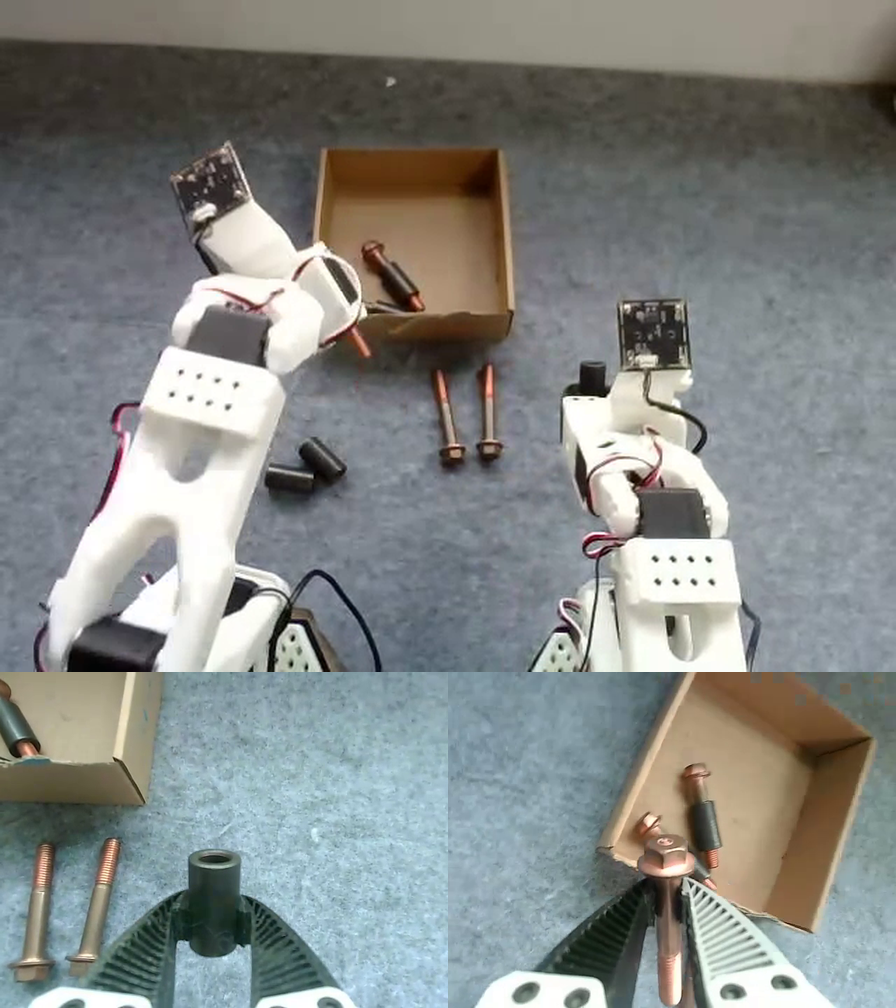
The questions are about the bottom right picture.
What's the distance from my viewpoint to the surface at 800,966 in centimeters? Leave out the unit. 27.1
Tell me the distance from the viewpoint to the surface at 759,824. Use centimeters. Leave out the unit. 26.3
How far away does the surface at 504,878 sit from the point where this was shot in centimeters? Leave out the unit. 19.5
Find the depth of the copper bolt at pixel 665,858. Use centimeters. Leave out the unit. 11.1
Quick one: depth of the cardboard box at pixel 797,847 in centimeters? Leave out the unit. 26.7
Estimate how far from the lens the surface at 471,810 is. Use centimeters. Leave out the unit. 19.0
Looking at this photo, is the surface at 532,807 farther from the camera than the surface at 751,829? No.
